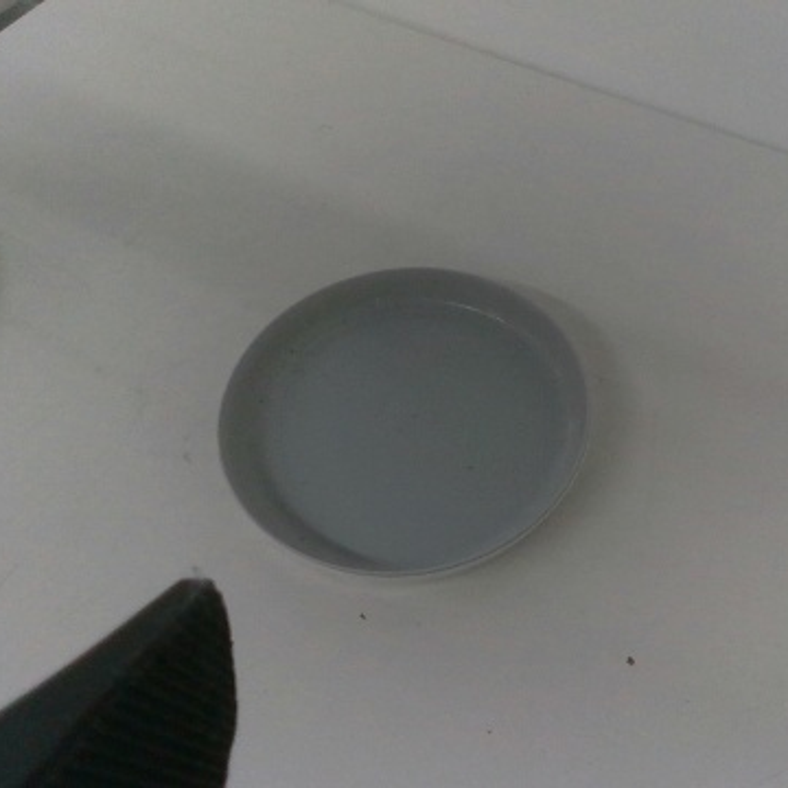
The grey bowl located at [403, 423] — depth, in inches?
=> Roughly 20.0 in.
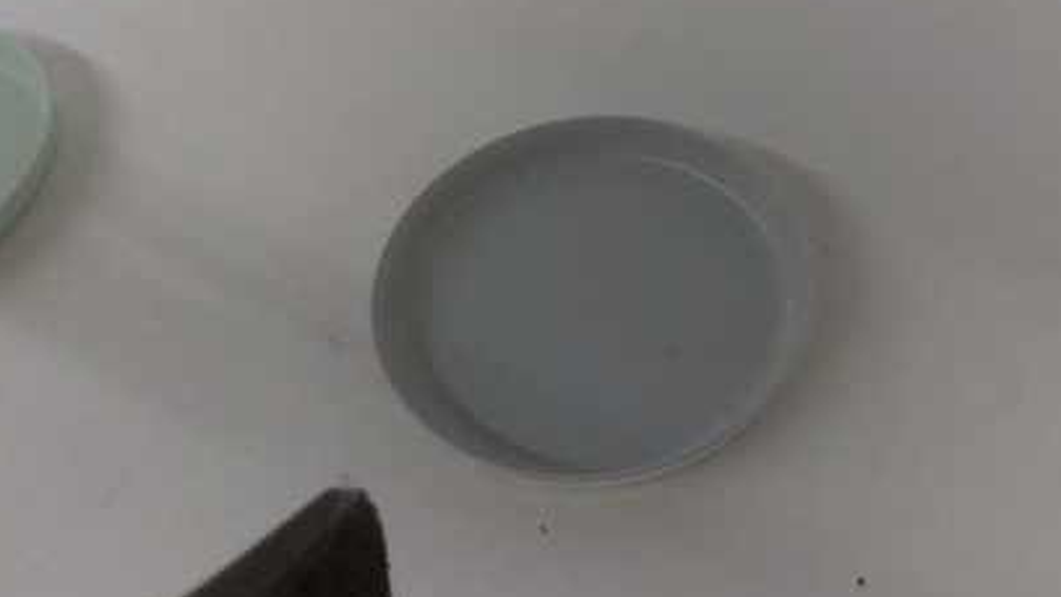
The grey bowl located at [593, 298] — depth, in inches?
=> Roughly 20.1 in.
